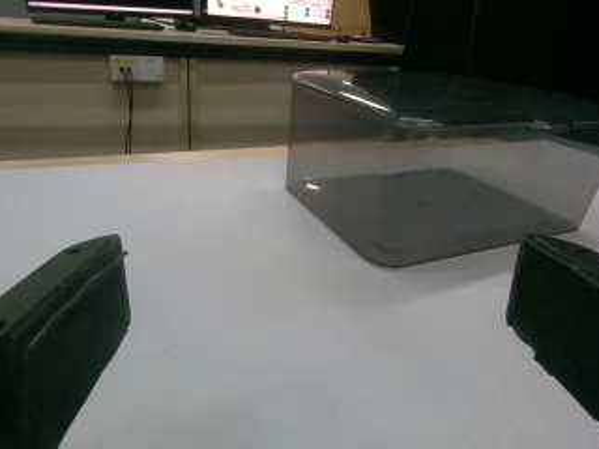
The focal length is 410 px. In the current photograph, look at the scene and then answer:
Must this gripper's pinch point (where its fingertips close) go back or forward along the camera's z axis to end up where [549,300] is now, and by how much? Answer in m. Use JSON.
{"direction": "back", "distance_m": 0.033}

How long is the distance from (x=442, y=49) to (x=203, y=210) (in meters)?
1.382

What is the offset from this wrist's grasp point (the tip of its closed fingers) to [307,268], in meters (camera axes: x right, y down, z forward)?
(0.002, 0.021, 0.156)

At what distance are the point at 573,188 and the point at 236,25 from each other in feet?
5.480

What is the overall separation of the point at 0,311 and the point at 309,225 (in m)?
0.270

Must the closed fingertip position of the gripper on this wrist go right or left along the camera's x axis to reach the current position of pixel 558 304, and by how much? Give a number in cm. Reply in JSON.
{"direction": "right", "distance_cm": 4.6}

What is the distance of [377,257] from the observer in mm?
279

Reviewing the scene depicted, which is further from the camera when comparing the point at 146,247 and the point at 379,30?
the point at 379,30

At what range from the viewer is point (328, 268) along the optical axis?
0.272 meters

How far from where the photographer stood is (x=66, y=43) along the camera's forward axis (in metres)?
1.173

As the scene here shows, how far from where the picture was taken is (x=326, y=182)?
317mm

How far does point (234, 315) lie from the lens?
221 mm

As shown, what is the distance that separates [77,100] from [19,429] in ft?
4.758

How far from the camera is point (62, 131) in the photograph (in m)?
1.288

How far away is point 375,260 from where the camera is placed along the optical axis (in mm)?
282

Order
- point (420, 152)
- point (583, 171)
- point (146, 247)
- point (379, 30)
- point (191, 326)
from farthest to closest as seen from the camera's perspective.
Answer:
1. point (379, 30)
2. point (583, 171)
3. point (146, 247)
4. point (420, 152)
5. point (191, 326)

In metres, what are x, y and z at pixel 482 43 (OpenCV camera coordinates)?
(0.621, -0.618, 1.421)

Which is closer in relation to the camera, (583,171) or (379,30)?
(583,171)

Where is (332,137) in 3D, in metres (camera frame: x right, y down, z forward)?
(0.023, -0.064, 0.300)

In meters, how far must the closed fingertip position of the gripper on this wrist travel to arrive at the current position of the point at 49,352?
0.068

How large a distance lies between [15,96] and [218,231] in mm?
1252

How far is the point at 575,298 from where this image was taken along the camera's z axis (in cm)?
7.5

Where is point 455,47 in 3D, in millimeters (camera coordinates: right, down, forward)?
(546, -622, 1456)

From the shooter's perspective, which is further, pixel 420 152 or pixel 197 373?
pixel 420 152

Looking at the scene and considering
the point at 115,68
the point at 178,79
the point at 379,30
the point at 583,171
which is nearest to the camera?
the point at 583,171

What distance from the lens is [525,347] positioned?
22.5cm

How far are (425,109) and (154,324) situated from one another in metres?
0.201
